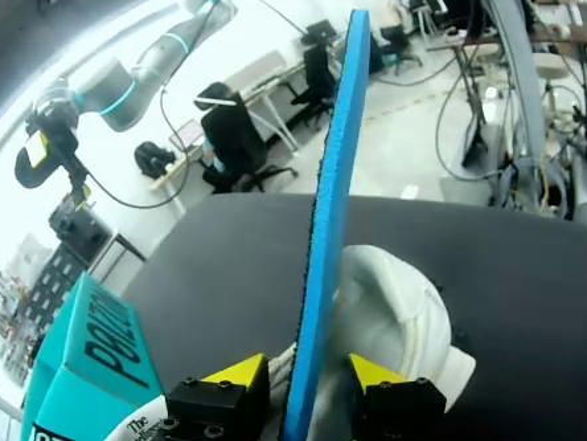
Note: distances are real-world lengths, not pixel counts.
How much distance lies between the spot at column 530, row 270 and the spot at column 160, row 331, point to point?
Around 0.532 m.
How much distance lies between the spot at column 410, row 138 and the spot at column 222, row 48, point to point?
Around 2.662 m.
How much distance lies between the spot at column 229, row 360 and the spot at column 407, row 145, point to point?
Around 1.990 m.
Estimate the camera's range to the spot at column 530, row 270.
I'd say 0.166 m.
